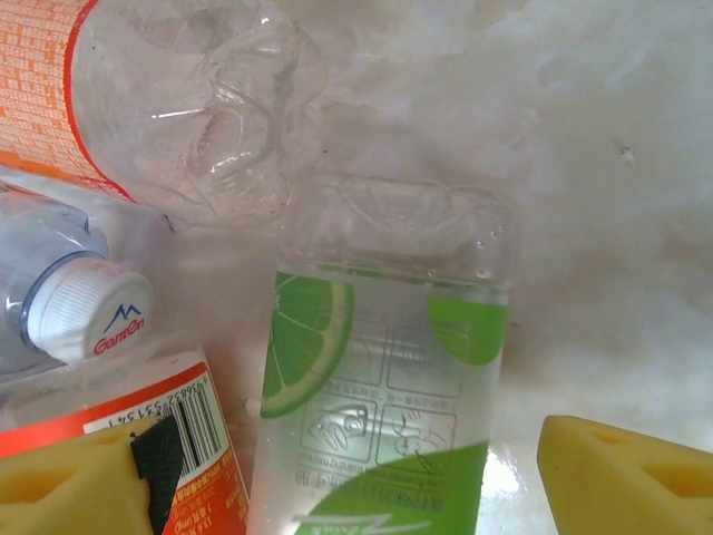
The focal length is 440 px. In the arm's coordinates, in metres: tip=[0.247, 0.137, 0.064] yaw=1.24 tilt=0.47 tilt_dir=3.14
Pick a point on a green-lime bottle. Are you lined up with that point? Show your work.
Green-lime bottle: pixel (379, 368)
Going straight down, the gripper lands at: (359, 437)
Gap right in the picture ≈ 0.004 m
Gap up in the picture ≈ 0.015 m
Picture right, in the arm's axes = (cos(yaw), sin(yaw)) = (cos(1.24), sin(1.24)) = (0.325, 0.946)
Picture up, in the arm's axes = (-sin(yaw), cos(yaw)) = (-0.946, 0.325)
Move = gap right * picture right + gap up * picture up = 0.004 * (0.325, 0.946) + 0.015 * (-0.946, 0.325) = (-0.013, 0.009) m
New position = tip + move = (0.247, 0.137) + (-0.013, 0.009) = (0.234, 0.146) m
Distance to move = sqrt((-0.013)^2 + 0.009^2) = 0.016 m
Lined up (within 0.02 m)? 0.016 < 0.02, so yes
